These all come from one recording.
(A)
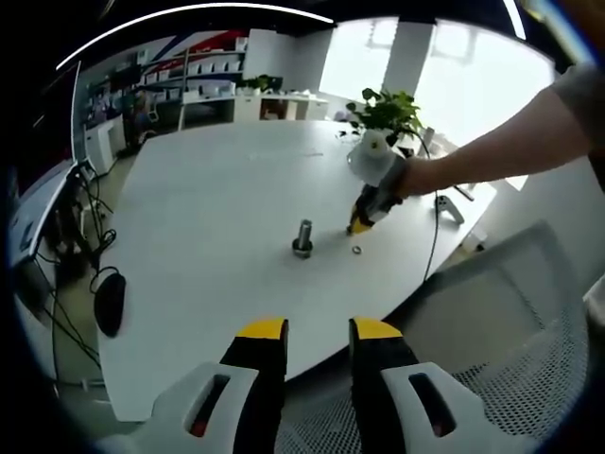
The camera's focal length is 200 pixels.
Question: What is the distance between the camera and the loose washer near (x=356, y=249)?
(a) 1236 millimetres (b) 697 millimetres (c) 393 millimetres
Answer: (c)

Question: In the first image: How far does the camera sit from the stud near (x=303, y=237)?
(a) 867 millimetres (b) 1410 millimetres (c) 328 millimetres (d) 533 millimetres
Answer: (c)

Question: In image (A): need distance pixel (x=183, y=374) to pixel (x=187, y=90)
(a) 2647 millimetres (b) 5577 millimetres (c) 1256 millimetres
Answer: (b)

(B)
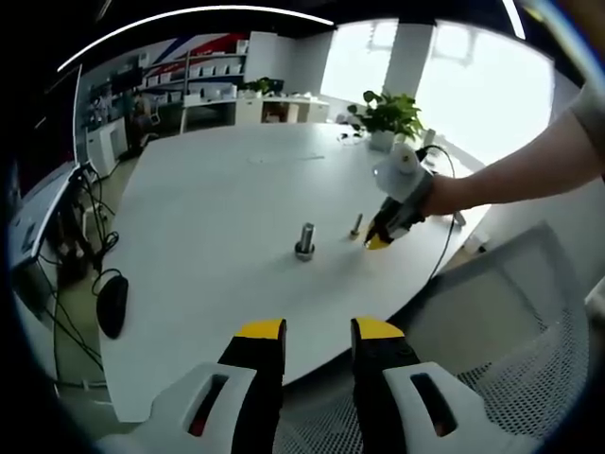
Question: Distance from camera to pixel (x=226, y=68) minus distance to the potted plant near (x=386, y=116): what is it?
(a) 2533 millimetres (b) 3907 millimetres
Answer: (a)

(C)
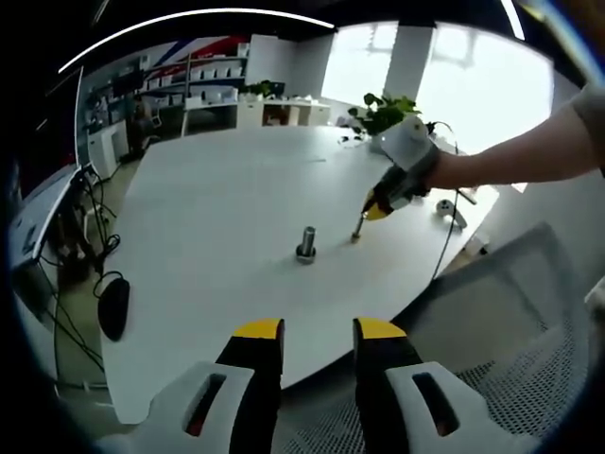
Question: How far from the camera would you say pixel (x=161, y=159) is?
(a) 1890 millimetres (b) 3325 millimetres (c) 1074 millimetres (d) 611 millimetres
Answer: (d)

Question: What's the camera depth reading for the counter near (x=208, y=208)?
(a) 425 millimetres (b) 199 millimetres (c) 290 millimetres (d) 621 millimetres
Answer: (a)

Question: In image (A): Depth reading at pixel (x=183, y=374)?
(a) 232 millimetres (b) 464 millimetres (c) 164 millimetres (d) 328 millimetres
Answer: (c)

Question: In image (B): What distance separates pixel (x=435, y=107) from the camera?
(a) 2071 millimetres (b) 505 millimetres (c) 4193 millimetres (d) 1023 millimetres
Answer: (a)

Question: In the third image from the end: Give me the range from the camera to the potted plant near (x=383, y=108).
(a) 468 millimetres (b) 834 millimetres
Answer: (b)

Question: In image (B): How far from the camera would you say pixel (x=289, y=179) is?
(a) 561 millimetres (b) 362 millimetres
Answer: (a)

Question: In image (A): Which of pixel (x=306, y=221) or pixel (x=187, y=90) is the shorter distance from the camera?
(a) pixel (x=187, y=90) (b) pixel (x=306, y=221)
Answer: (b)

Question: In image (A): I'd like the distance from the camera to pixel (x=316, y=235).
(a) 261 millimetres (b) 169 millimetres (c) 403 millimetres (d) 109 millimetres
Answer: (c)

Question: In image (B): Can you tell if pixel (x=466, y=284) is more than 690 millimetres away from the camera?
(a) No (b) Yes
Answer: (a)

